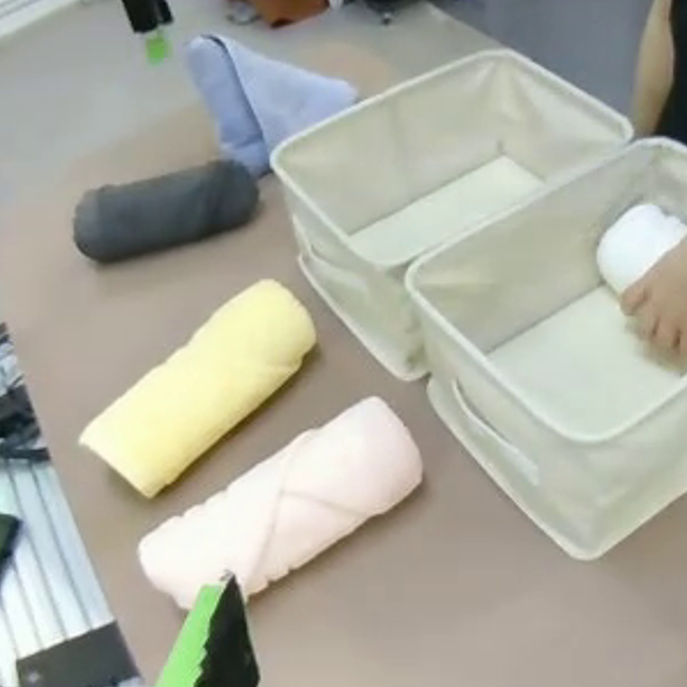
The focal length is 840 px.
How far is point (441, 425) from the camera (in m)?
0.70
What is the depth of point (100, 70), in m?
3.09
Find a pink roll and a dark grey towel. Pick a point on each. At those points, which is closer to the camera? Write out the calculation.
Pink roll: pixel (344, 473), depth: about 60.1 cm
Dark grey towel: pixel (148, 215), depth: about 85.1 cm
Compare the depths: 60.1 < 85.1
Answer: pink roll
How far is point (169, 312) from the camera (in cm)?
83.3
